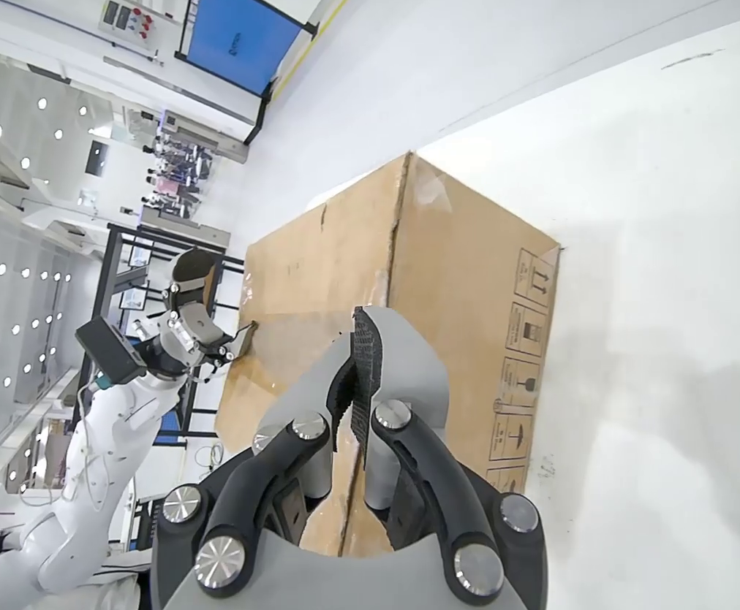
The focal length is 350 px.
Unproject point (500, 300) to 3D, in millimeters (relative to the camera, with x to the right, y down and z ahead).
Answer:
(83, -1, 233)

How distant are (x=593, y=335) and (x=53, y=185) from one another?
666.8 centimetres

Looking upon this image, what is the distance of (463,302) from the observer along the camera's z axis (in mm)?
213

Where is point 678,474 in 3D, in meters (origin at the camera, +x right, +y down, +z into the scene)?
(0.176, 0.096, 0.188)

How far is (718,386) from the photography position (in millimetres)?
184

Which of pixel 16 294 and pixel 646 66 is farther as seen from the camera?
pixel 16 294

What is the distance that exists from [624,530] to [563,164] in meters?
0.271

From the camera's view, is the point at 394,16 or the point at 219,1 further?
the point at 219,1

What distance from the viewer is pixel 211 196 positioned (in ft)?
15.325

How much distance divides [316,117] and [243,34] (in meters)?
1.685

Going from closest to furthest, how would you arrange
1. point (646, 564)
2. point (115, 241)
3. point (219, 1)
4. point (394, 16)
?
point (646, 564)
point (115, 241)
point (394, 16)
point (219, 1)

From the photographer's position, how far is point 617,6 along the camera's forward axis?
93.7cm

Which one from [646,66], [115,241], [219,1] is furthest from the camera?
[219,1]

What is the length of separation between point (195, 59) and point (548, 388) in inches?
197.35

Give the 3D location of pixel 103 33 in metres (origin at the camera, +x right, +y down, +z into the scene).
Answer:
(-2.611, -2.671, 3.309)

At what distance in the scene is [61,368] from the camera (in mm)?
5157

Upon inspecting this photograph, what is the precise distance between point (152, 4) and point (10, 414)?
594.2cm

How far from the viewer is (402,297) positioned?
18.8 cm

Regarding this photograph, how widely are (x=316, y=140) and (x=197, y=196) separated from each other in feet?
9.387

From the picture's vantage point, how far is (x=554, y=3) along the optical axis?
44.02 inches

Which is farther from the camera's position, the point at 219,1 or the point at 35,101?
the point at 35,101

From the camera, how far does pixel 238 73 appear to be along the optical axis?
4.058 meters

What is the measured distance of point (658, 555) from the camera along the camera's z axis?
0.184 metres
